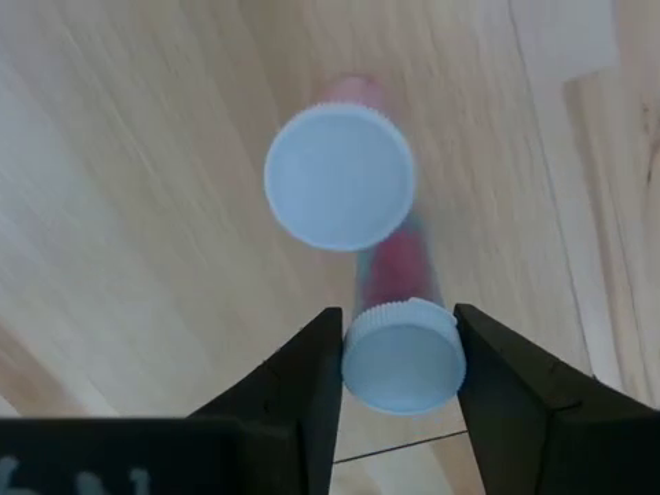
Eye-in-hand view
So which is further, the small red bottle at pixel x=403, y=354 or the spot at x=481, y=32?
Answer: the spot at x=481, y=32
In terms of distance from the camera, does the spot at x=472, y=103 exceed the spot at x=557, y=373? True or false?
Answer: true
Compare the depth of the spot at x=492, y=283 and the spot at x=579, y=216; which is closer to the camera?
Answer: the spot at x=492, y=283
Please report the distance between the lens and the spot at x=600, y=169. Measure in m.
Answer: 0.177 m
How far back from the lens is the spot at x=142, y=308 (m)?
Answer: 0.174 m
